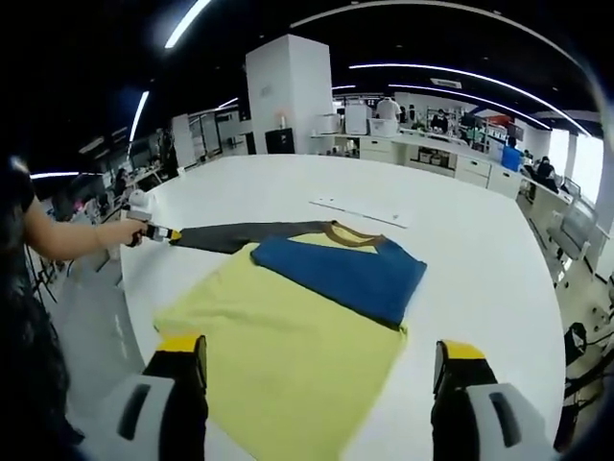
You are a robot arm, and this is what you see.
depth to the shirt @ 288,336: 25 centimetres
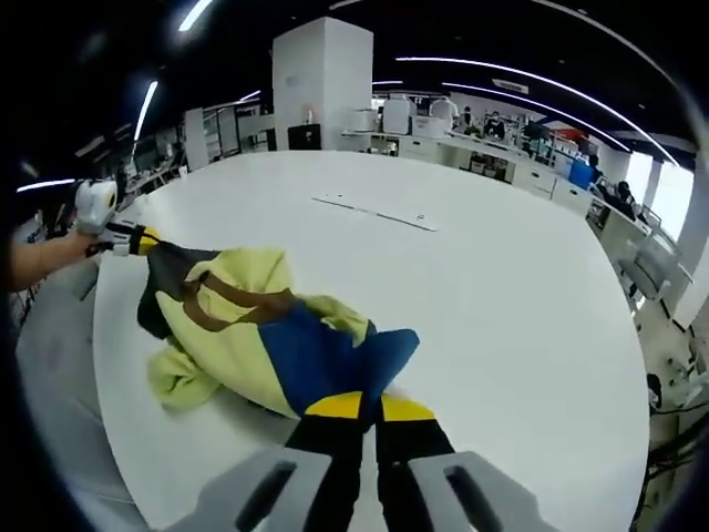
depth to the surface at 541,234: 41 centimetres
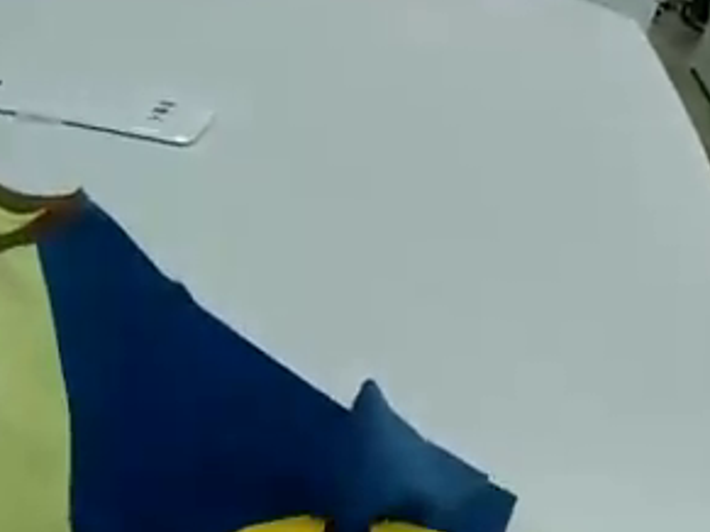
depth to the thin white strip @ 79,111: 36 centimetres
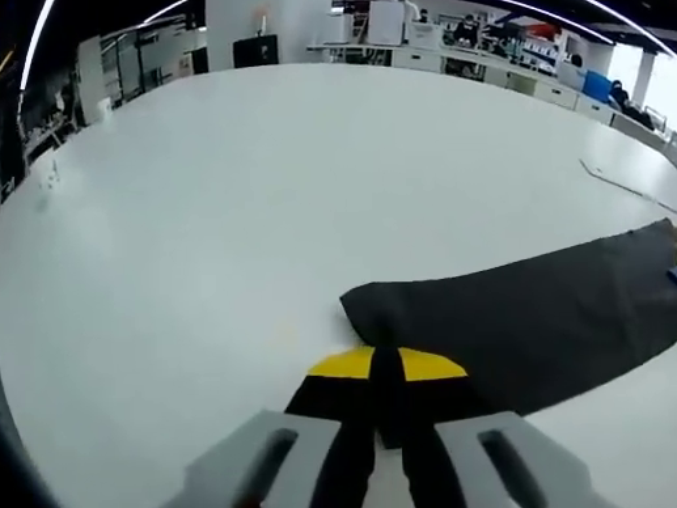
depth to the surface at 407,144: 34 centimetres
